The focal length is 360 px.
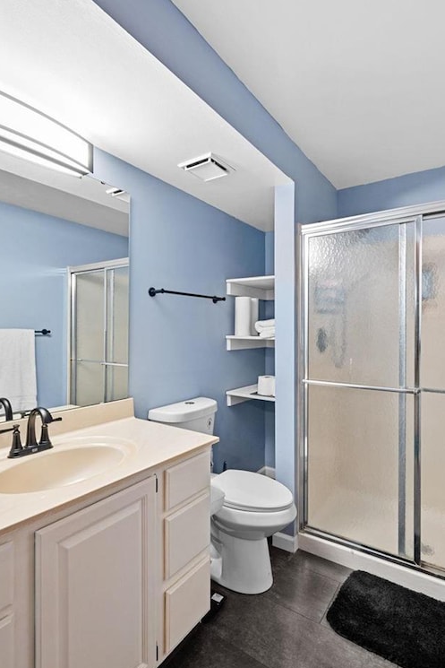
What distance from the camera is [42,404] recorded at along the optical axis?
4.97 ft

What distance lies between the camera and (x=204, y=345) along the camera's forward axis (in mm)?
2469

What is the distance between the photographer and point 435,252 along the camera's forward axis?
186cm

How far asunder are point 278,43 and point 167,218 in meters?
1.02

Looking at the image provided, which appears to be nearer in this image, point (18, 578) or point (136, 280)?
point (18, 578)

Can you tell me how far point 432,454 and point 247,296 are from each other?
1.61 meters

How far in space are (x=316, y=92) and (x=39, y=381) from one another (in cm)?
181

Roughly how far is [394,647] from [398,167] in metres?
2.65

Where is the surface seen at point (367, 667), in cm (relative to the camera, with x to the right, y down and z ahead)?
(56, 129, 143)

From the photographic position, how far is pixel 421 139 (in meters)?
2.12

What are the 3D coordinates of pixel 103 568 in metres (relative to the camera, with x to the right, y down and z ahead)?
(-0.35, 0.69, 1.08)

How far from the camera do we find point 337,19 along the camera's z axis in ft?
4.31

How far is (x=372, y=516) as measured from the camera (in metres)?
2.08

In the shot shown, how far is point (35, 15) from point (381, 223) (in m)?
1.73

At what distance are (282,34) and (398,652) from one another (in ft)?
8.11

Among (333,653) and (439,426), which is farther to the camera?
(439,426)

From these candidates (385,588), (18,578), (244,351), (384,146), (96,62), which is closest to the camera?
(18,578)

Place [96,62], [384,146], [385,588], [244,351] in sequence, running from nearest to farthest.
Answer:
[96,62] → [385,588] → [384,146] → [244,351]

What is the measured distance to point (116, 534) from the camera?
1.12 metres

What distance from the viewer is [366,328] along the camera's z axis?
2.06 m

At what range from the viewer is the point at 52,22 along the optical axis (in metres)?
1.05

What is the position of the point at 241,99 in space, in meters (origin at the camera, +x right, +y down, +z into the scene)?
(0.08, -1.05, 1.61)

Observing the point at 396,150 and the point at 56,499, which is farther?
the point at 396,150
